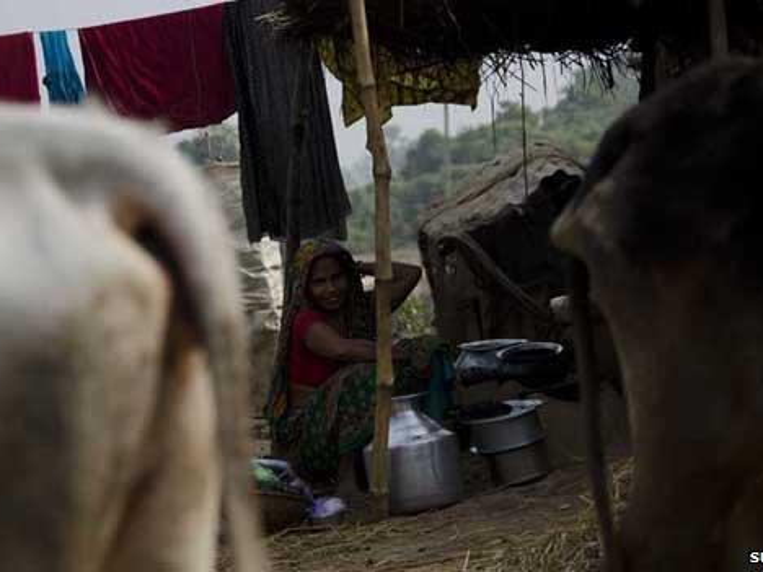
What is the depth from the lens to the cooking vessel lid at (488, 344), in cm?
707.0
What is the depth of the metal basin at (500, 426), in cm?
641.0
